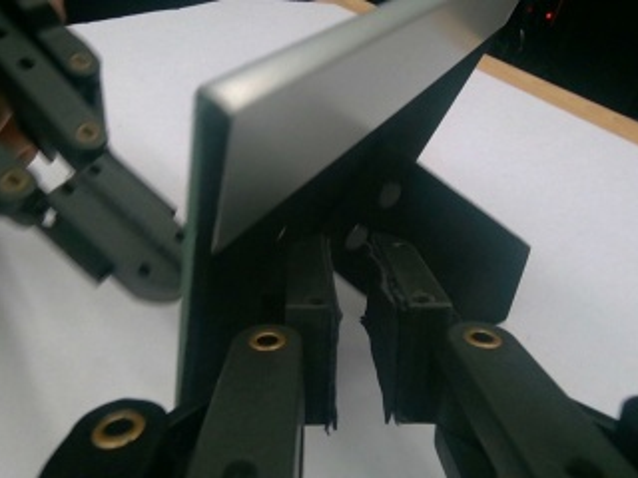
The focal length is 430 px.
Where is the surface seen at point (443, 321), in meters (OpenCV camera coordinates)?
(0.022, 0.014, 0.076)

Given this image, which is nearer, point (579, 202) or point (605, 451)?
point (605, 451)

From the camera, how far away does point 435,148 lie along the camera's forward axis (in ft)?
1.069

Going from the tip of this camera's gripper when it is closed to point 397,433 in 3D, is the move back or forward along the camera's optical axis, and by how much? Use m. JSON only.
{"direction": "forward", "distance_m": 0.063}

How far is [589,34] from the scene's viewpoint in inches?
55.90

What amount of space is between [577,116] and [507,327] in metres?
0.287

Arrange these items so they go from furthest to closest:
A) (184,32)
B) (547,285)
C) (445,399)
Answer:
1. (184,32)
2. (547,285)
3. (445,399)

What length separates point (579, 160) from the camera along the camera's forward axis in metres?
0.334

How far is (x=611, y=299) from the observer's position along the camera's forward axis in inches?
9.37

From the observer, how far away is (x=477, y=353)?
6.7 centimetres

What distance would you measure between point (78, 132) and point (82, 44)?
2.7 cm

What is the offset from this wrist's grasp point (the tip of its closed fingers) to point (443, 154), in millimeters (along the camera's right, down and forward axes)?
(85, -71, 209)

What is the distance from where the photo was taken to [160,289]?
0.119 meters

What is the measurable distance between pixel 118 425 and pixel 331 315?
1.42 inches

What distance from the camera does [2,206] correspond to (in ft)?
0.336

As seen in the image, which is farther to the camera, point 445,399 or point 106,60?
point 106,60

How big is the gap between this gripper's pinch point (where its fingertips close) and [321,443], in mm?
92

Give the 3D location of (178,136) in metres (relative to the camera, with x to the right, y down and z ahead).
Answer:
(-0.101, -0.073, 0.307)

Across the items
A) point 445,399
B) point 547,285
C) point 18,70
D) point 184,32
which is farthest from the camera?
point 184,32

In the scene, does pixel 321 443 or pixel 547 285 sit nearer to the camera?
pixel 321 443

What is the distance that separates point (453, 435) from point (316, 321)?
0.030 metres

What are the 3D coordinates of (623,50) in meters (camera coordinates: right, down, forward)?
(0.948, -0.588, 1.364)

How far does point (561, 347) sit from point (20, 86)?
0.239 metres

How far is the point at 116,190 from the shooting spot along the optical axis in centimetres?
12.0

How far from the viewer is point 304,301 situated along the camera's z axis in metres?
0.076

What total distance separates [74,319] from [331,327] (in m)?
0.170

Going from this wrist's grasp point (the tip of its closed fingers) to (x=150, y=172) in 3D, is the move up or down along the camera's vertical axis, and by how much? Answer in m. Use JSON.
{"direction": "up", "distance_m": 0.052}
